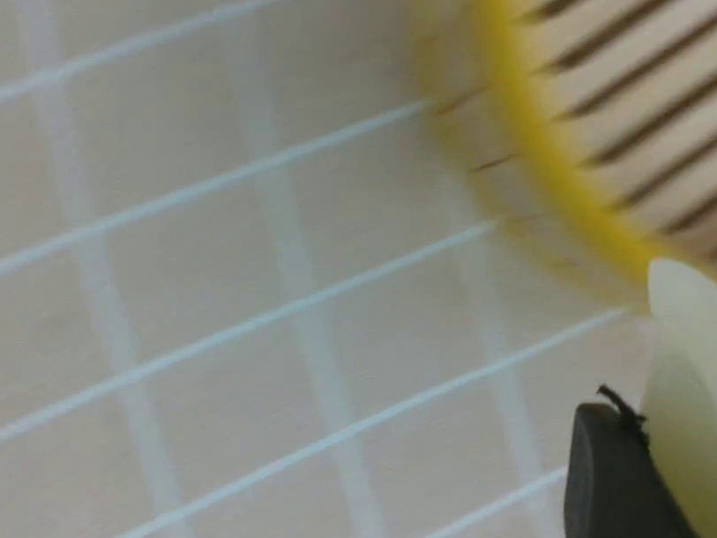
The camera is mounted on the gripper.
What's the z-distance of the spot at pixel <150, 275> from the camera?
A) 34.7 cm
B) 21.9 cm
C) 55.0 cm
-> B
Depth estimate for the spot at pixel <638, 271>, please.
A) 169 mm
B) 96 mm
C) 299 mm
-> A
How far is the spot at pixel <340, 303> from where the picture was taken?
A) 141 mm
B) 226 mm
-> B
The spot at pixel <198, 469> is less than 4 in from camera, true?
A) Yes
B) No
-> B
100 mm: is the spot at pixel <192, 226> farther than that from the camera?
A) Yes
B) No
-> A
